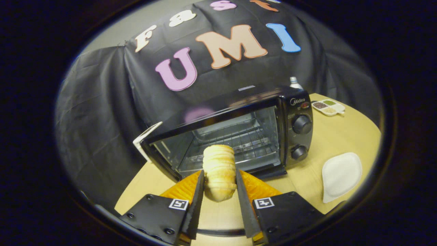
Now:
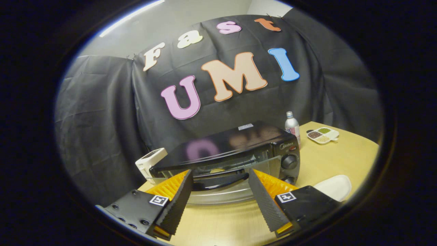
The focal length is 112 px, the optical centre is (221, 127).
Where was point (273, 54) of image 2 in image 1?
[272, 28]
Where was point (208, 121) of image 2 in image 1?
[206, 91]
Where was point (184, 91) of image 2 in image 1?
[179, 62]
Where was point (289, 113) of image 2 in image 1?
[292, 78]
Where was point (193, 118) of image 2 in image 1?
[190, 88]
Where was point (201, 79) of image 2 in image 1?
[196, 49]
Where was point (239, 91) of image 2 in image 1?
[238, 58]
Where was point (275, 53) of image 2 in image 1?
[273, 27]
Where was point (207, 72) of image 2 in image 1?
[202, 43]
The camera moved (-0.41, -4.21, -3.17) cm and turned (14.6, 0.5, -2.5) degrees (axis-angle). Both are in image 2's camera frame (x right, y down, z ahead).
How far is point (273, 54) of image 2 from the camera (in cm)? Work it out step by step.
Match in image 1: (272, 28)
Lens distortion: too large to triangulate
Estimated depth ≈ 52.9 cm
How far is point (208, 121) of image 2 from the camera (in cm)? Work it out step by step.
Match in image 1: (206, 91)
Lens distortion: too large to triangulate
Estimated depth ≈ 70.5 cm
